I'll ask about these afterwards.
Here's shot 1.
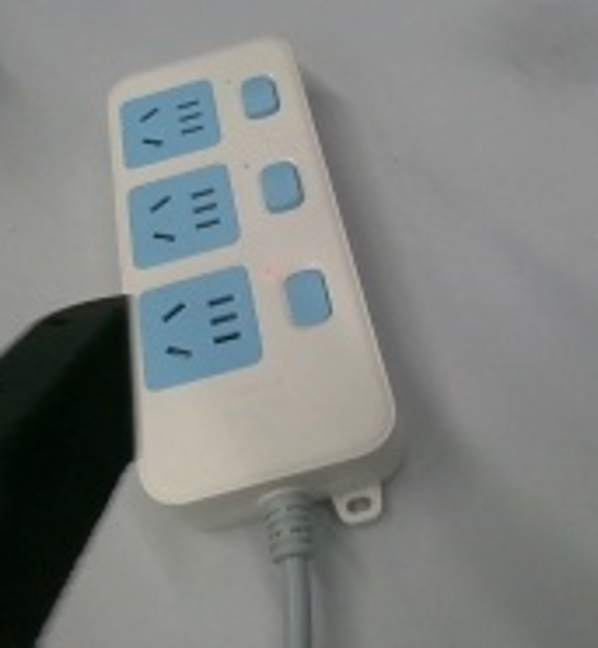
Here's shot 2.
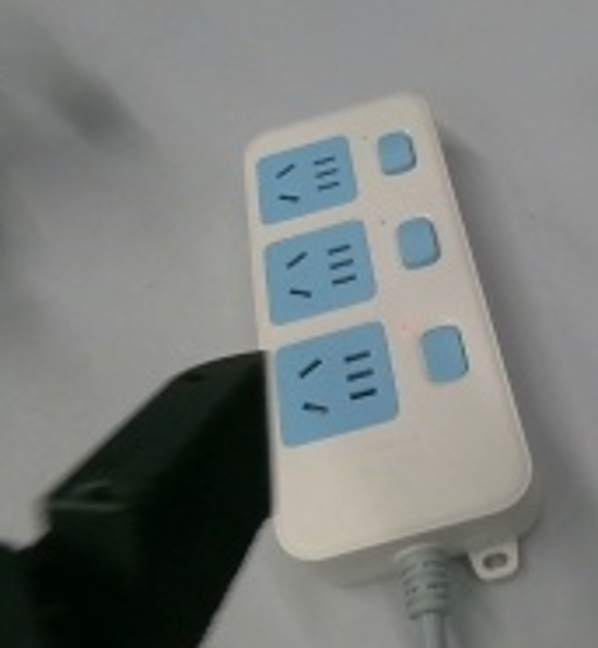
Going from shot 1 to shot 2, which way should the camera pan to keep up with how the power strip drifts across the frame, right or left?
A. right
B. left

A.

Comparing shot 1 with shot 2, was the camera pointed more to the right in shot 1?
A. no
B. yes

B.

